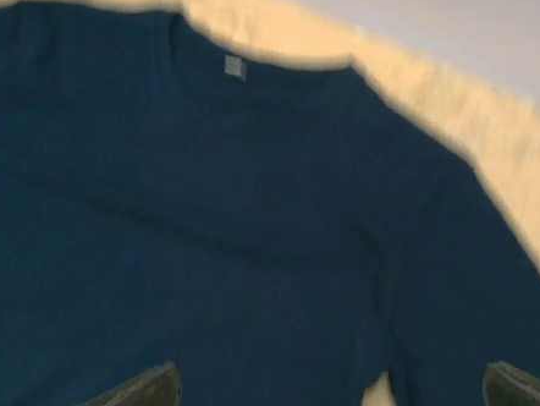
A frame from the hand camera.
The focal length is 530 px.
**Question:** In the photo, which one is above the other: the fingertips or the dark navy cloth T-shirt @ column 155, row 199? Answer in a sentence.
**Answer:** The dark navy cloth T-shirt @ column 155, row 199 appears above the fingertips in the photo.

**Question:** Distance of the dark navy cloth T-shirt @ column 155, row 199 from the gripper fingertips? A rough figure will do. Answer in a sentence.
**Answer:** The distance from the fingertips to the dark navy cloth T-shirt is 34 centimeters.

